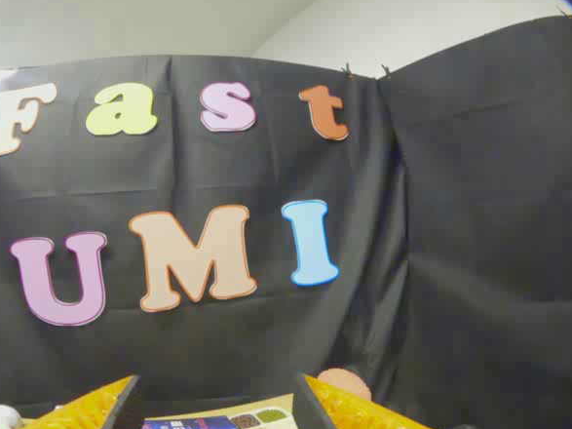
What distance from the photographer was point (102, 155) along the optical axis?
93.2 centimetres

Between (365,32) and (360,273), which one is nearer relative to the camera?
(360,273)

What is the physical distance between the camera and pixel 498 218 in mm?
926

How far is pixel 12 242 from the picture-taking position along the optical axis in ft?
2.388

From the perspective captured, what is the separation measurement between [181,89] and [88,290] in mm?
895

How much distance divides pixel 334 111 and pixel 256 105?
0.363 m

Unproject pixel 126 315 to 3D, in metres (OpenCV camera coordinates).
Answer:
(-0.482, 0.347, 0.838)

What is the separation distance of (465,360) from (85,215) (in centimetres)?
142.4

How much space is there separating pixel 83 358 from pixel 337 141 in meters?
1.331

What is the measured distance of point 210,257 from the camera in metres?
0.994

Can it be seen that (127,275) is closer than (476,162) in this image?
Yes

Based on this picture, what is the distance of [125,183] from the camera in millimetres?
944

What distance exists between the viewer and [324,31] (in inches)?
75.79

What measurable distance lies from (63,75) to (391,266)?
1.571 metres

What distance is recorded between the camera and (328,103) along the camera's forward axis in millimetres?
1346

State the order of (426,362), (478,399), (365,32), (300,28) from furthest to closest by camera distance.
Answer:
(300,28)
(365,32)
(426,362)
(478,399)

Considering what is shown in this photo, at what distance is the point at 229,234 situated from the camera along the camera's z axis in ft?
3.413

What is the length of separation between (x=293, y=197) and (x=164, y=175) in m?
0.467

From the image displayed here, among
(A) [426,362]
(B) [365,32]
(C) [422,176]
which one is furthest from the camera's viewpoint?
(B) [365,32]

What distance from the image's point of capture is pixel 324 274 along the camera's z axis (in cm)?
113.3

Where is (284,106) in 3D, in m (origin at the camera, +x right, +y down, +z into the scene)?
(0.008, -0.509, 1.254)

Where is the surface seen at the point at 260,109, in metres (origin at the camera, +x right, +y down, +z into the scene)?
(-0.084, -0.479, 1.211)
